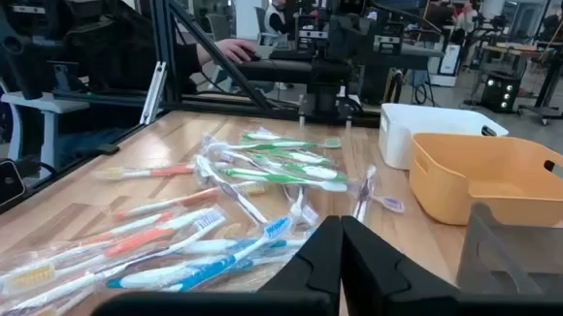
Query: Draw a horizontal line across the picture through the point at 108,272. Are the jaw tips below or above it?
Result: above
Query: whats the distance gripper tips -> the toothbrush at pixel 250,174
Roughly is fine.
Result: 34 cm
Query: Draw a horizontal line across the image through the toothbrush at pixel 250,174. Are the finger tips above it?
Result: no
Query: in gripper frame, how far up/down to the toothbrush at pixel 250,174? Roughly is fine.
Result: 10 cm down
